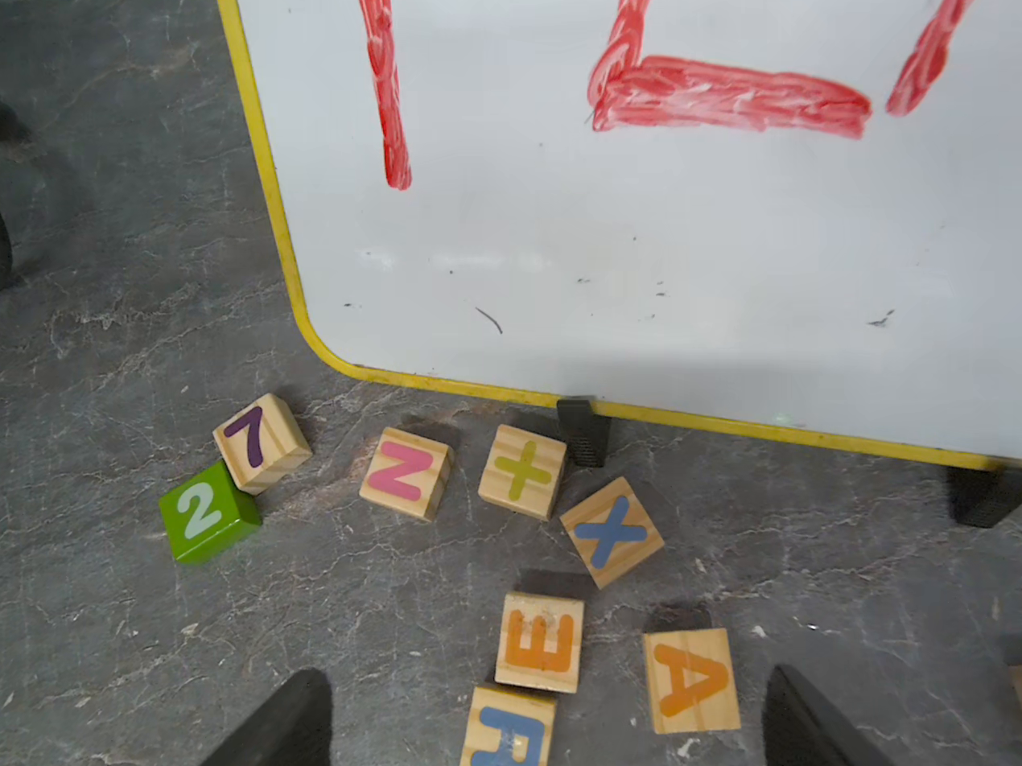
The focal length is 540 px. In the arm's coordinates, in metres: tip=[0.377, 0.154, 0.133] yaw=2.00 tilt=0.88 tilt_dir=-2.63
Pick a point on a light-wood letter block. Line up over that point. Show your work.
Light-wood letter block: pixel (504, 763)
Going straight down, the gripper lands at: (580, 684)
Offset right in the picture ≈ -0.027 m
Offset up in the picture ≈ -0.023 m
Picture right, in the arm's axes = (cos(yaw), sin(yaw)) = (cos(2.00), sin(2.00)) = (-0.416, 0.909)
Picture up, in the arm's axes = (-sin(yaw), cos(yaw)) = (-0.909, -0.416)
Move = offset right · picture right + offset up · picture up = -0.027 · (-0.416, 0.909) + (-0.023) · (-0.909, -0.416) = (0.032, -0.015) m
Target = tip + move = (0.377, 0.154) + (0.032, -0.015) = (0.409, 0.139) m
Length of the move = √(0.032² + (-0.015)²) = 0.035 m
Lined up already (within 0.02 m)? 0.035 ≥ 0.02, so no
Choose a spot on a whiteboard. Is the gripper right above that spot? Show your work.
Whiteboard: pixel (1019, 280)
Going straight down, the gripper lands at: (580, 684)
Offset right in the picture ≈ 0.137 m
Offset up in the picture ≈ 0.107 m
Picture right, in the arm's axes = (cos(yaw), sin(yaw)) = (cos(2.00), sin(2.00)) = (-0.416, 0.909)
Picture up, in the arm's axes = (-sin(yaw), cos(yaw)) = (-0.909, -0.416)
Move = offset right · picture right + offset up · picture up = 0.137 · (-0.416, 0.909) + 0.107 · (-0.909, -0.416) = (-0.154, 0.080) m
Target = tip + move = (0.377, 0.154) + (-0.154, 0.080) = (0.223, 0.234) m
Length of the move = √((-0.154)² + 0.080²) = 0.174 m
Lined up (within 0.02 m)? 0.174 ≥ 0.02, so no
